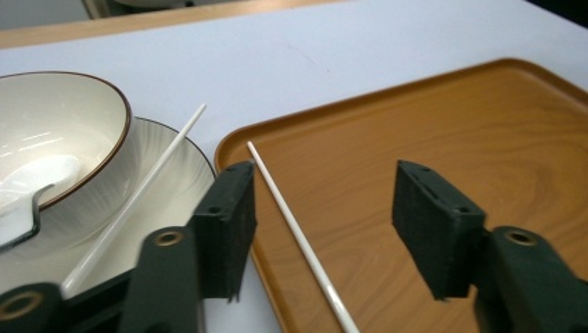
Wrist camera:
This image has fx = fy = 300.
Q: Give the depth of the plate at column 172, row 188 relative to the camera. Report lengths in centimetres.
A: 20.7
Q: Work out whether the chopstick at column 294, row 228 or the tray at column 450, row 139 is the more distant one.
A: tray
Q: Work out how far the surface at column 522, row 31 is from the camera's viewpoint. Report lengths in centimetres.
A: 42.5
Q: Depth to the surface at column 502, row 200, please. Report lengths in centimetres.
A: 22.7
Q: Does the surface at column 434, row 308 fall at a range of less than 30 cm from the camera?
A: yes
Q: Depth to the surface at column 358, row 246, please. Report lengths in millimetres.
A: 195
